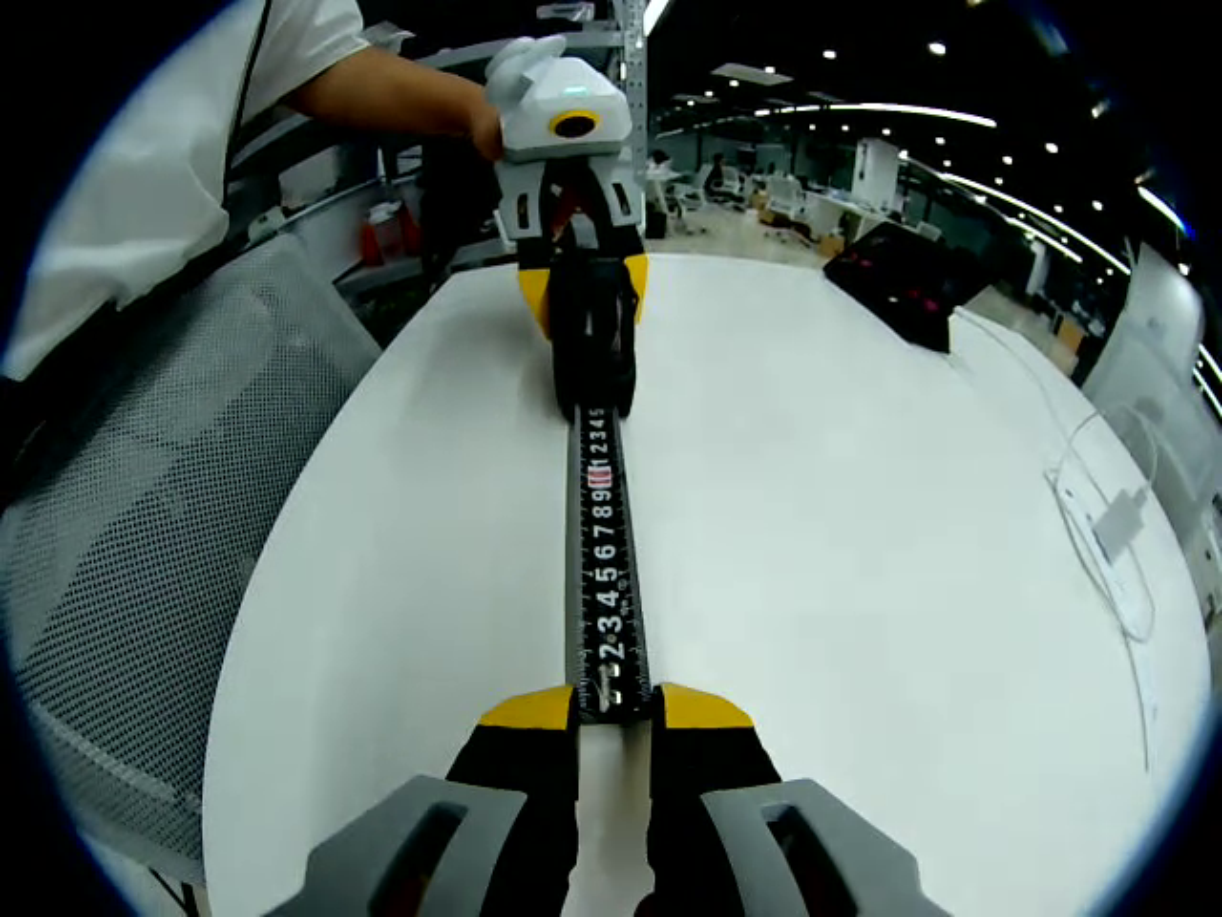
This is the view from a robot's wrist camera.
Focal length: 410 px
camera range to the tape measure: 12 centimetres.
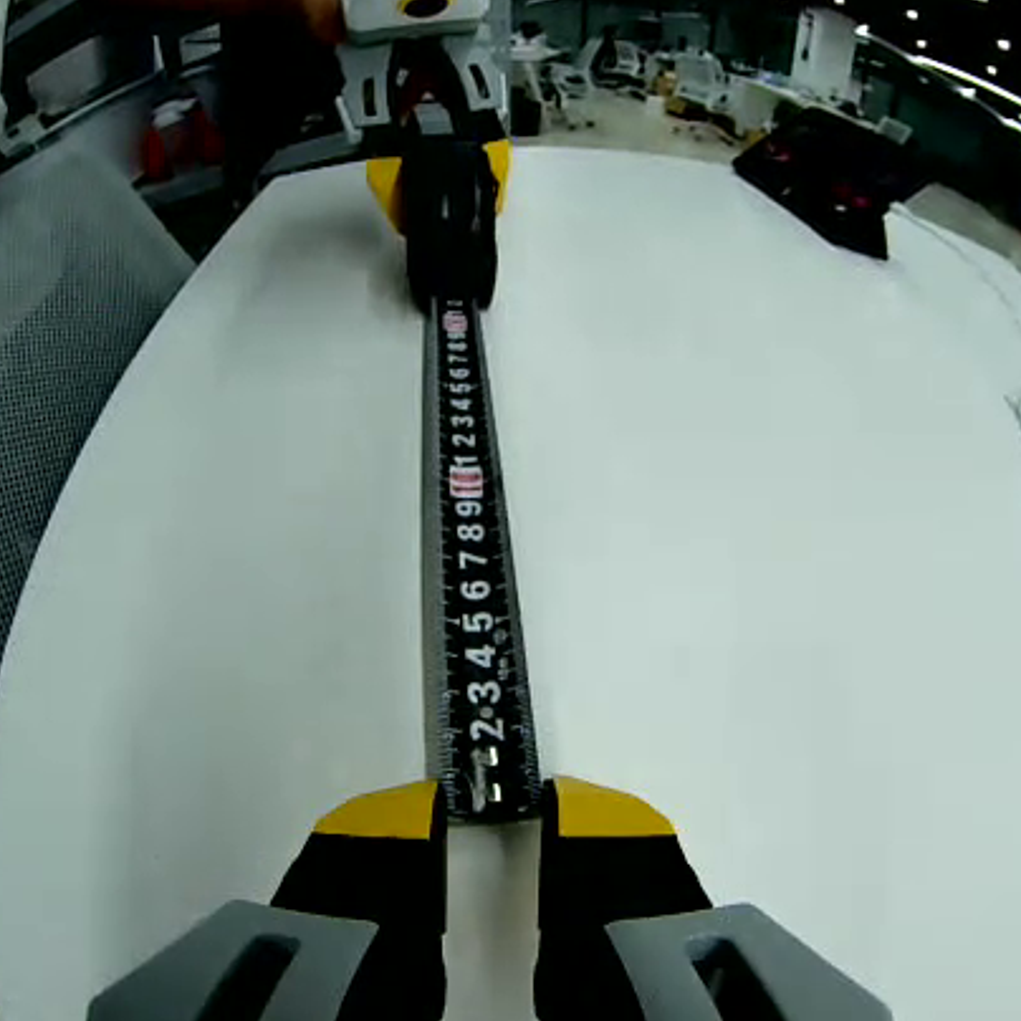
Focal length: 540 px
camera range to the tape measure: 12 centimetres.
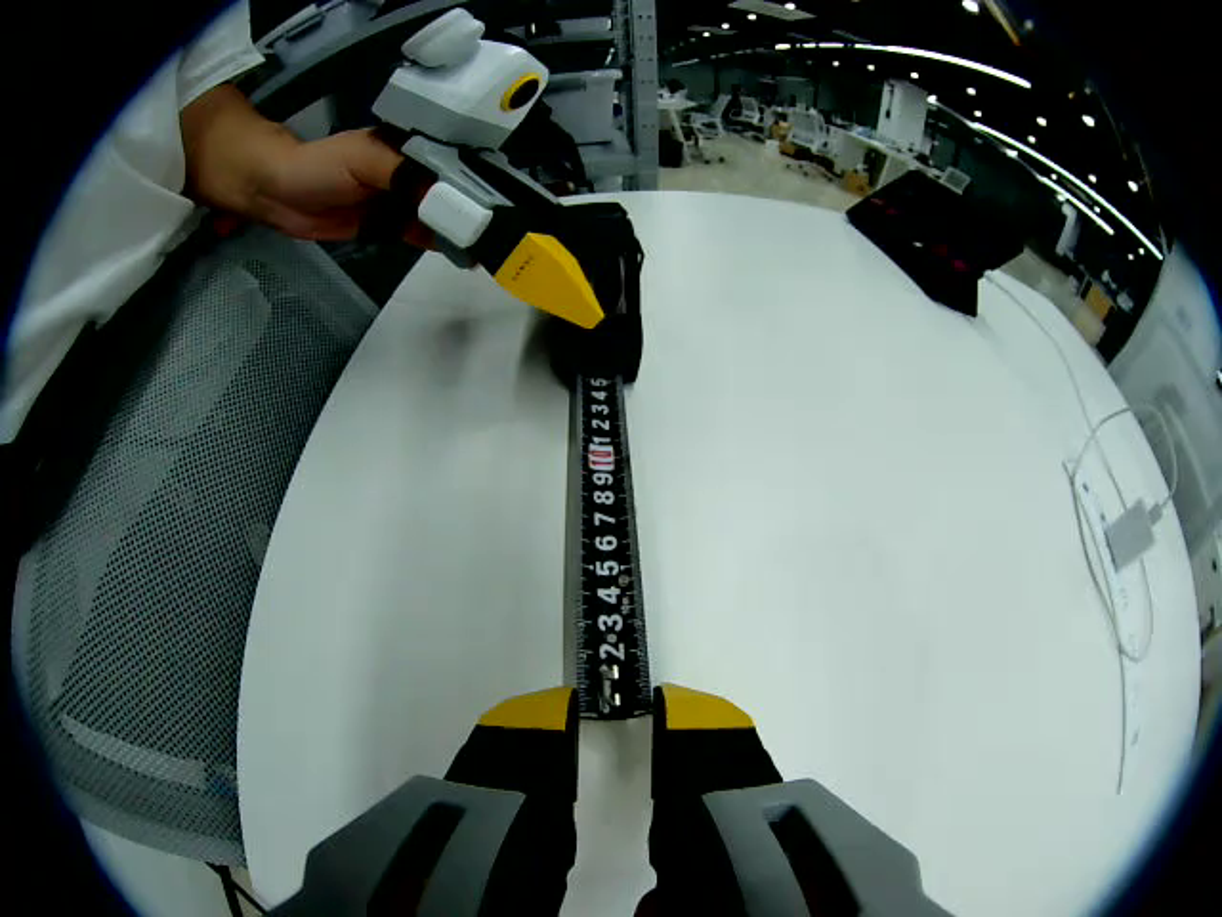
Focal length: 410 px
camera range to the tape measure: 12 centimetres.
